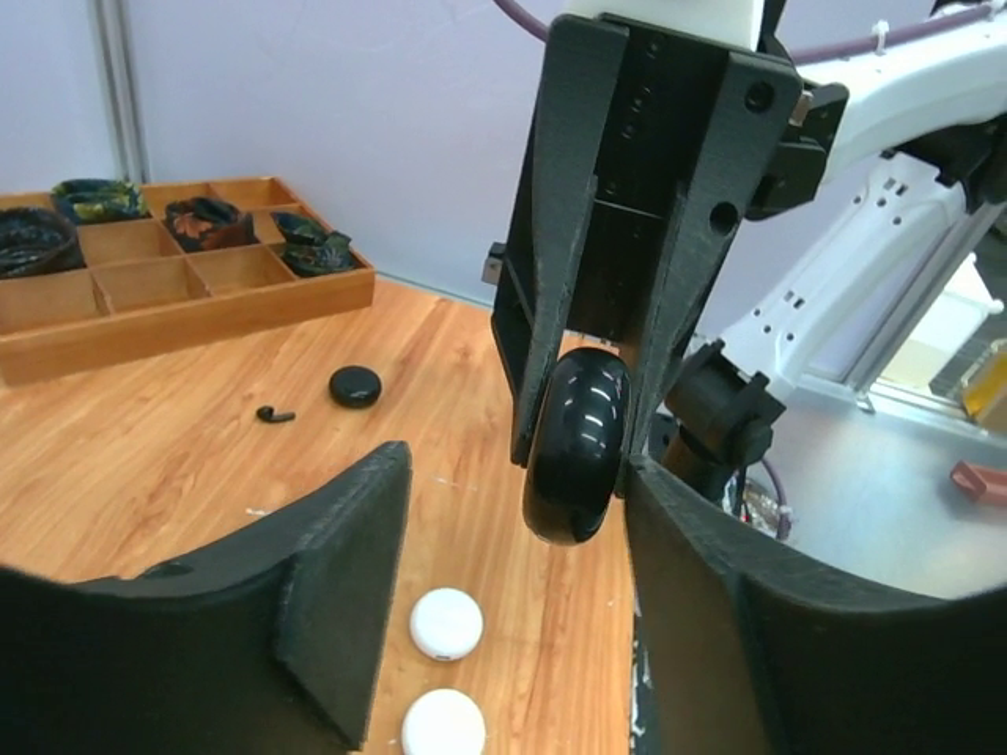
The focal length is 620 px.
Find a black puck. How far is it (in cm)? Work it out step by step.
Location: (354, 386)
Edges: (329, 386), (381, 386)
Apparent span = 381 - 329 = 52 px
Actual span ≈ 4.7 cm
Distance = focal length · actual span / apparent span = 620 · 4.7 / 52 = 56.0 cm
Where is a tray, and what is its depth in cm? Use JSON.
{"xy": [211, 291], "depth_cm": 59.8}
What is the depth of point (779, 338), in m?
0.475
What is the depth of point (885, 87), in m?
0.321
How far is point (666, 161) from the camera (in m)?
0.189
